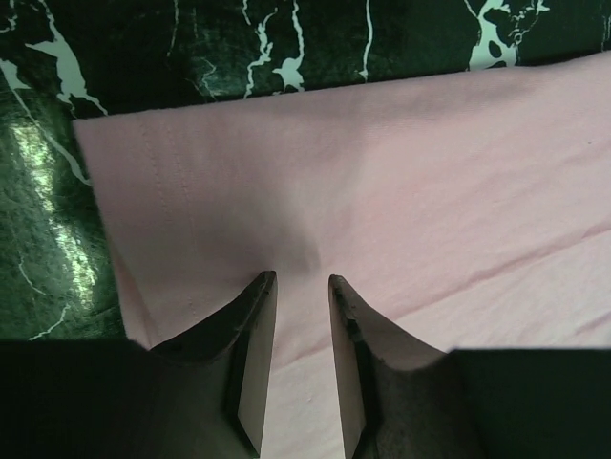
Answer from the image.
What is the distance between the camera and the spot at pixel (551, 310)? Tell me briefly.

11.0 inches.

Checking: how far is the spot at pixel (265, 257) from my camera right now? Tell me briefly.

I'd estimate 6.0 inches.

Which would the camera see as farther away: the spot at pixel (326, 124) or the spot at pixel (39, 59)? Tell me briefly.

The spot at pixel (326, 124) is further away.

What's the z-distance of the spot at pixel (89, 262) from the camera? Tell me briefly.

It's about 4.9 inches away.

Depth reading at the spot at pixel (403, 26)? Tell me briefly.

Somewhere near 5.2 inches.

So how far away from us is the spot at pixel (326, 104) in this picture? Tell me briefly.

Around 5.2 inches.

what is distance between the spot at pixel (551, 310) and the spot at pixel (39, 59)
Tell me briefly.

It's about 13.0 inches.

